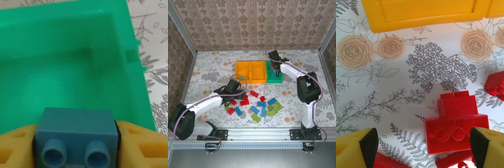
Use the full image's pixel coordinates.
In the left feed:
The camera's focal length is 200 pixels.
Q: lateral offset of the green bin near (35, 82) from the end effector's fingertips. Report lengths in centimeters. Left: 3.2 cm
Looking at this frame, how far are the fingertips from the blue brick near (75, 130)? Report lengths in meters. 0.019 m
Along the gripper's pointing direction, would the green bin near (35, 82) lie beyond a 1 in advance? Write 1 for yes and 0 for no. 1
